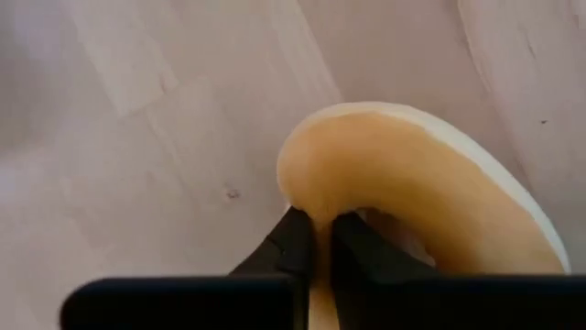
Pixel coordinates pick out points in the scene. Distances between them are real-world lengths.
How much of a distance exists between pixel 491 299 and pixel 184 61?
123 mm

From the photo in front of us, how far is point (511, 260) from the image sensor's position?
0.085 m

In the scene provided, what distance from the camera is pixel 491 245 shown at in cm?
8.6

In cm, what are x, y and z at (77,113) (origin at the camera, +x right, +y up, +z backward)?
(-9.6, 2.3, -13.2)

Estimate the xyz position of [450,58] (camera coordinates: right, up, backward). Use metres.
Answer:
(0.056, 0.037, -0.104)

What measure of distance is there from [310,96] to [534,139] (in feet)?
0.261

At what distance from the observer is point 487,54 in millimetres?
102

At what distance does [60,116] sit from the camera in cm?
13.4

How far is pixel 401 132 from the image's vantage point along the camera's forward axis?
89mm

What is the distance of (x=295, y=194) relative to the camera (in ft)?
0.320

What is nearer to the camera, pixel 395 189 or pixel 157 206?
pixel 395 189

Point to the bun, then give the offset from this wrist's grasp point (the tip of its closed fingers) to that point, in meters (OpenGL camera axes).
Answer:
[430, 192], offset (0.031, 0.010, 0.020)

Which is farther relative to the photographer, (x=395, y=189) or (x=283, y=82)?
(x=283, y=82)

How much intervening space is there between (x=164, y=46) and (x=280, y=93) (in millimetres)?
53

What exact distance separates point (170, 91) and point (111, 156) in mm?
41

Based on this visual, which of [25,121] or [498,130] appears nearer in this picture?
[498,130]

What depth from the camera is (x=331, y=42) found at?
110 millimetres

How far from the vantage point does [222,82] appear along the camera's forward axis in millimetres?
119
